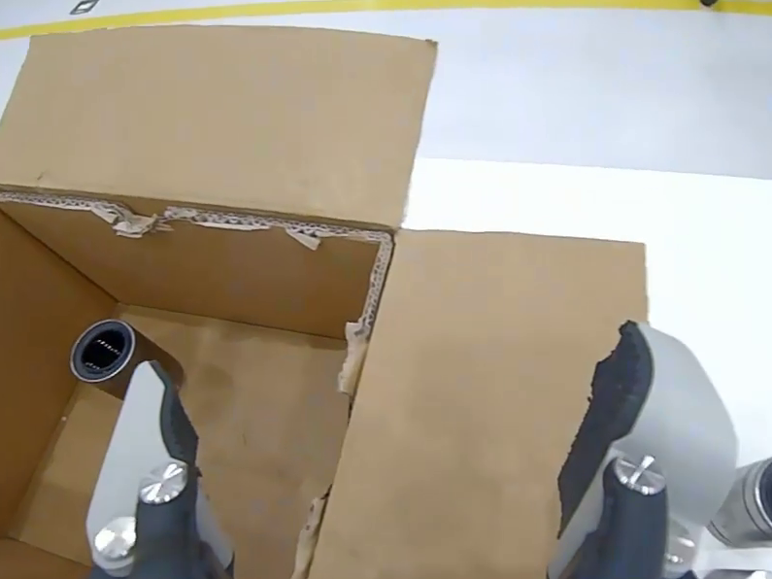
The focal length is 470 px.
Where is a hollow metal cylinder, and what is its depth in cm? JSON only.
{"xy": [108, 350], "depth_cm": 34.8}
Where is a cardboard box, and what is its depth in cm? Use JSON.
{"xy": [212, 187], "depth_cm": 26.5}
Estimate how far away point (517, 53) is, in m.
1.493
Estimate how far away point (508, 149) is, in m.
1.312
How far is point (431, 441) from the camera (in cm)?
19.6
